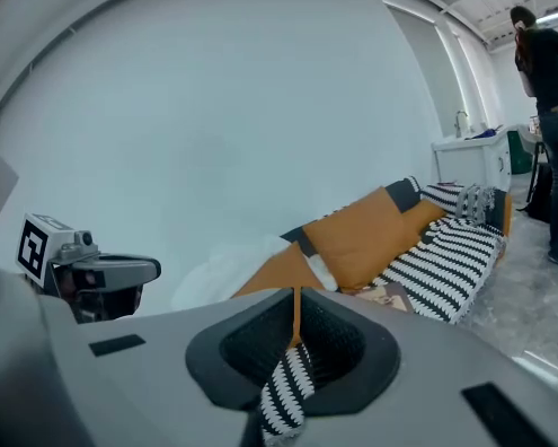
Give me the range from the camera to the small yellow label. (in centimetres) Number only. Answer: no small yellow label in this image
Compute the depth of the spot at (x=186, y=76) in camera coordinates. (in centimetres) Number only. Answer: 67
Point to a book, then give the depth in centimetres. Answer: (x=395, y=298), 53 centimetres
